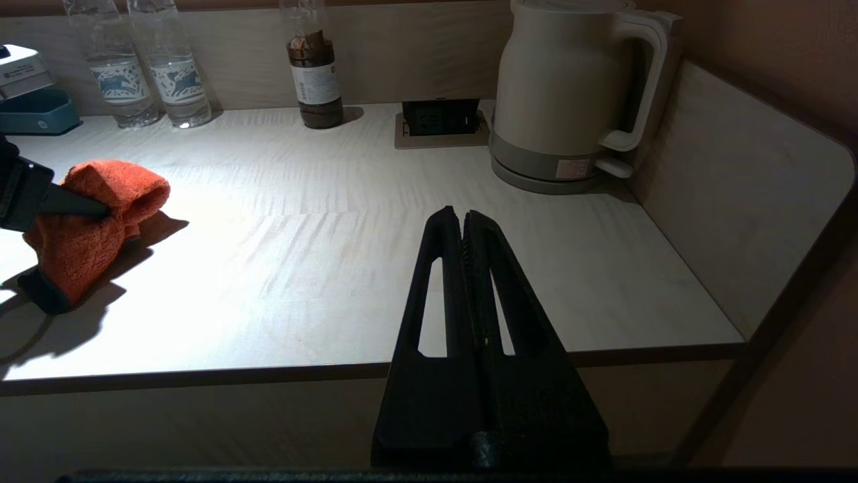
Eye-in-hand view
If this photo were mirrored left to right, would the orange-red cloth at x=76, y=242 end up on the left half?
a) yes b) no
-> b
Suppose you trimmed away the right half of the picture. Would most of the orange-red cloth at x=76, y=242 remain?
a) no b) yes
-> b
